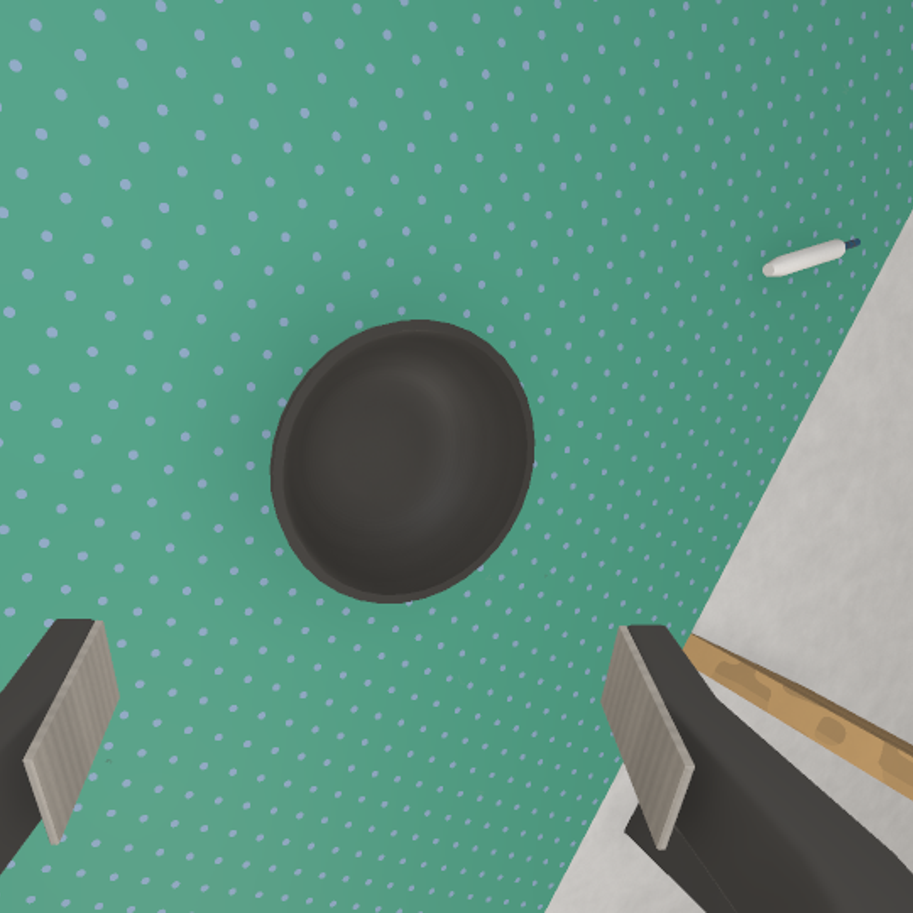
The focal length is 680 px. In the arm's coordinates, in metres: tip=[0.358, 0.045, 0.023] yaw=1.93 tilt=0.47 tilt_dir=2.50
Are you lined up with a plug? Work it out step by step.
Plug: pixel (809, 257)
Where the gripper would land: (250, 520)
Offset right in the picture: about 0.239 m
Offset up in the picture: about 0.088 m
Picture right, in the arm's axes = (cos(yaw), sin(yaw)) = (cos(1.93), sin(1.93)) = (-0.352, 0.936)
Picture up, in the arm's axes = (-sin(yaw), cos(yaw)) = (-0.936, -0.352)
Move = offset right * picture right + offset up * picture up = 0.239 * (-0.352, 0.936) + 0.088 * (-0.936, -0.352) = (-0.166, 0.193) m
Target = tip + move = (0.358, 0.045) + (-0.166, 0.193) = (0.192, 0.238) m
Length of the move = sqrt((-0.166)^2 + 0.193^2) = 0.255 m
Lined up (within 0.02 m)? 0.255 >= 0.02, so no
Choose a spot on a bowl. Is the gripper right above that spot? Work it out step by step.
Bowl: pixel (403, 460)
Where the gripper would land: (250, 520)
Offset right in the picture: about 0.053 m
Offset up in the picture: about 0.016 m
Picture right, in the arm's axes = (cos(yaw), sin(yaw)) = (cos(1.93), sin(1.93)) = (-0.352, 0.936)
Picture up, in the arm's axes = (-sin(yaw), cos(yaw)) = (-0.936, -0.352)
Move = offset right * picture right + offset up * picture up = 0.053 * (-0.352, 0.936) + 0.016 * (-0.936, -0.352) = (-0.034, 0.044) m
Target = tip + move = (0.358, 0.045) + (-0.034, 0.044) = (0.324, 0.089) m
Length of the move = sqrt((-0.034)^2 + 0.044^2) = 0.056 m
Lined up (within 0.02 m)? 0.056 >= 0.02, so no
